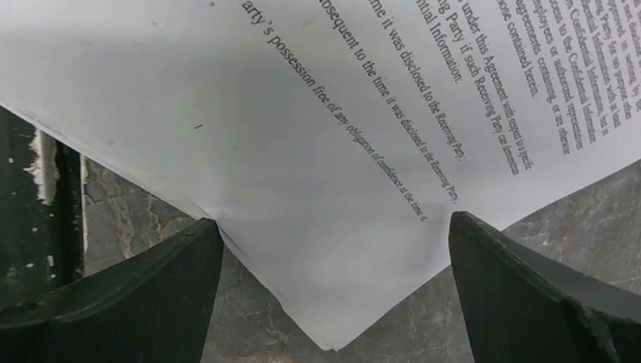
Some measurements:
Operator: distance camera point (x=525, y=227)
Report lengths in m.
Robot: 0.202 metres.
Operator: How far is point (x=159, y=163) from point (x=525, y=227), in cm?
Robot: 15.7 centimetres.
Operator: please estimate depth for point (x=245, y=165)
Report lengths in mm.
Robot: 141 millimetres.
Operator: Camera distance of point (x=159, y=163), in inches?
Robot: 5.4 inches.
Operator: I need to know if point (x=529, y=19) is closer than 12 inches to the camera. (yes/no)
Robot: Yes.
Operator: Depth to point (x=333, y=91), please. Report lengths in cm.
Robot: 13.7 centimetres.
